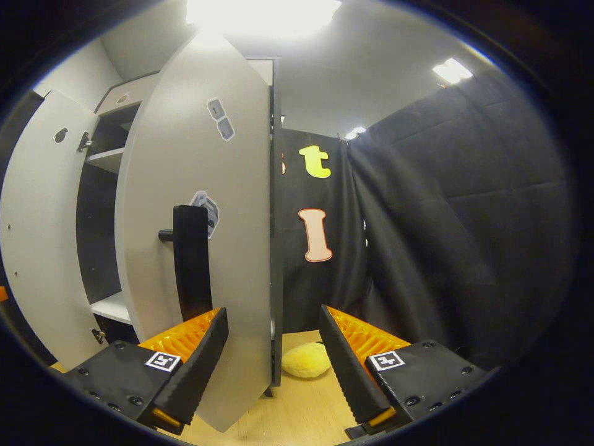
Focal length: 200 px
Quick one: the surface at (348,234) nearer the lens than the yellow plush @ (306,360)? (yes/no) No
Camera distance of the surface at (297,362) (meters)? 0.506 meters
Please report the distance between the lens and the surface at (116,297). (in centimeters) 35.0 centimeters
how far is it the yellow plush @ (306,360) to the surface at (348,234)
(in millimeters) 751 millimeters
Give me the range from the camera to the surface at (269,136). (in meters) 0.324 meters
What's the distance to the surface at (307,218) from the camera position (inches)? 39.6 inches
